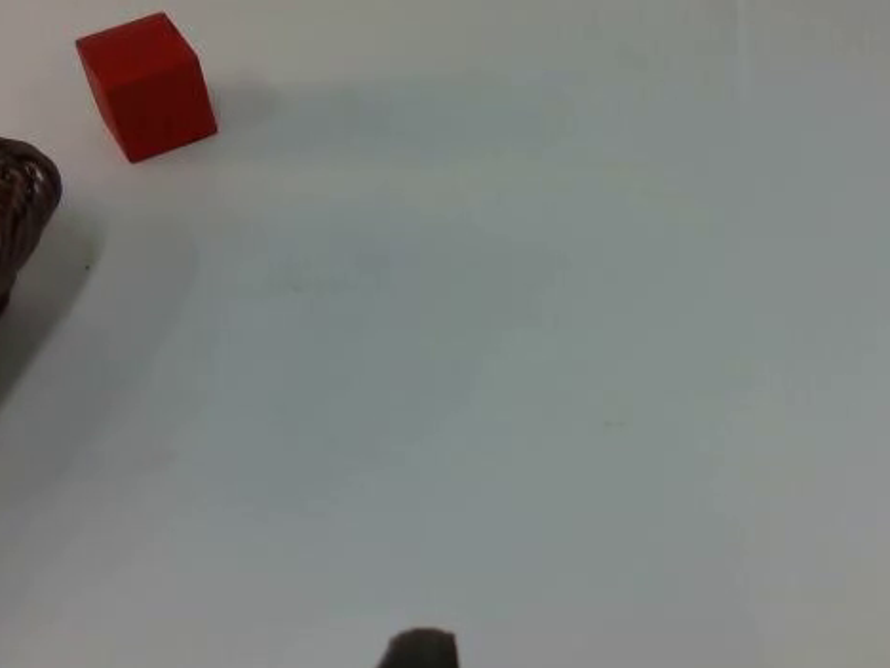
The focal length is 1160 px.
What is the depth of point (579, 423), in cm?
48.9
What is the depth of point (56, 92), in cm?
65.1
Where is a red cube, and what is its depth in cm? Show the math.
Pixel: (141, 69)
Opposite edges: (98, 103), (200, 69)
Size in the image = √((200 - 98)² + (103 - 69)²) = 108 px
Real size ≈ 5.3 cm
Depth = focal length · real size / size in the image = 1160 · 5.3 / 108 = 56.9 cm
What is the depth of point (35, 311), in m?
0.54
